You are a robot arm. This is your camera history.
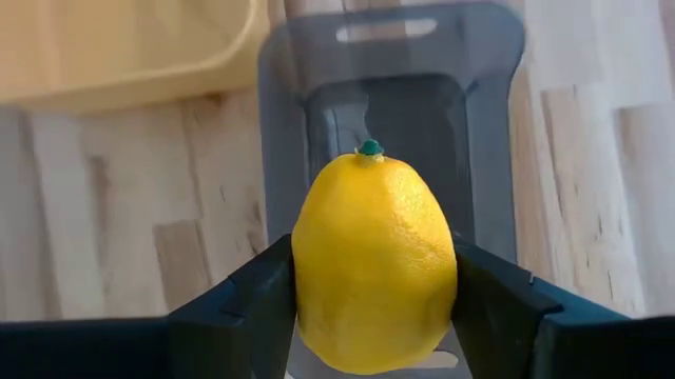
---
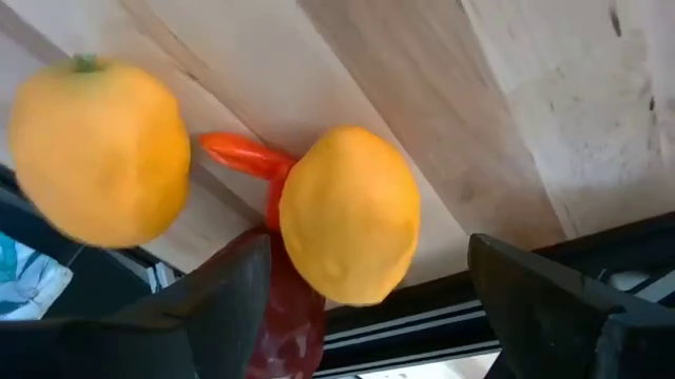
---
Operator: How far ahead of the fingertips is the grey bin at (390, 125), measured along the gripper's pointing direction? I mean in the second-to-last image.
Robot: About 16.2 cm
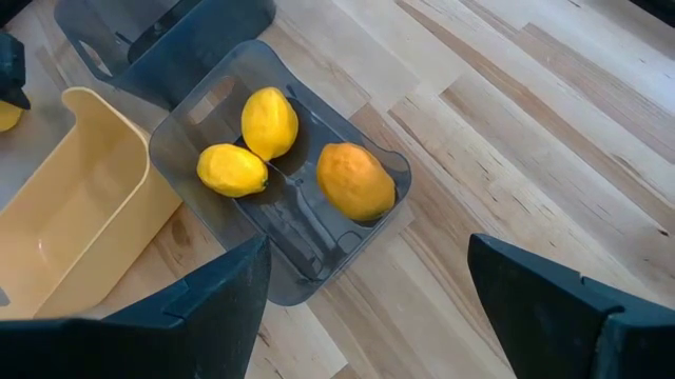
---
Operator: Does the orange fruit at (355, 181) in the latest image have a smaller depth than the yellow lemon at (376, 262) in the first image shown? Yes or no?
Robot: No
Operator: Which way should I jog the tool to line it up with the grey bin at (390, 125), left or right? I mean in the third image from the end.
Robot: Right
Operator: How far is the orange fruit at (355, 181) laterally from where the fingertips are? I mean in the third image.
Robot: Left 0.3 cm
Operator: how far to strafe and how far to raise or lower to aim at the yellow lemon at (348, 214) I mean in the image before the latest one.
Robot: Left 0.9 cm, up 0.6 cm
